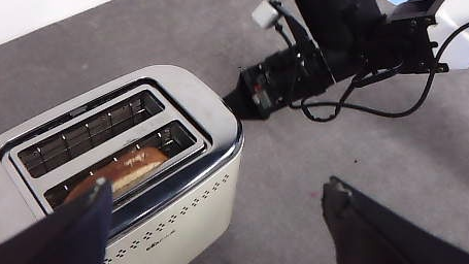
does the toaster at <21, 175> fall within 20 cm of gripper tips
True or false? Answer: false
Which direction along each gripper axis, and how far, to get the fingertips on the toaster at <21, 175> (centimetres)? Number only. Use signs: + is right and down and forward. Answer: [-17.6, 13.7, 25.1]
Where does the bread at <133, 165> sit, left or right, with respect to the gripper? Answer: left
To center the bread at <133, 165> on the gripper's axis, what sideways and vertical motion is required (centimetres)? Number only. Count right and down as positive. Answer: [-8.1, 13.9]
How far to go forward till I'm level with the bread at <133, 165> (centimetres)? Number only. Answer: 27.3
